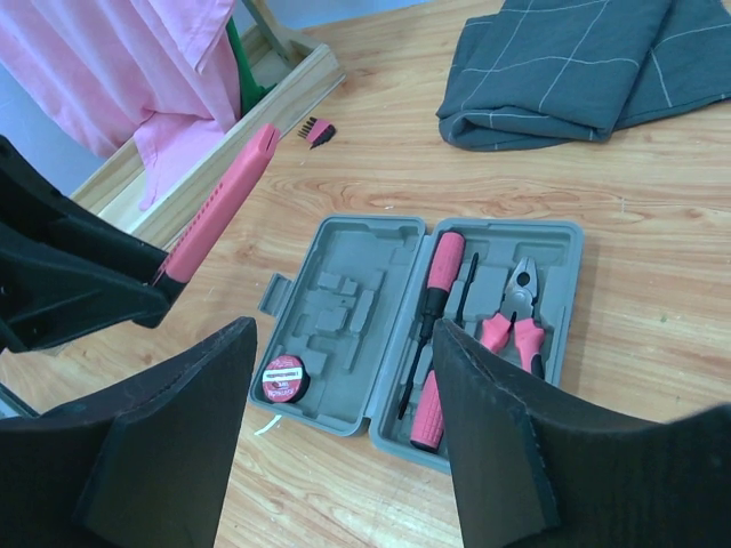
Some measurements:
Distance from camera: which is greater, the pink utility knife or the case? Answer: The case
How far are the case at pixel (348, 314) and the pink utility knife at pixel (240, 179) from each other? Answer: 8 inches
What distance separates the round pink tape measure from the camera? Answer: 15 inches
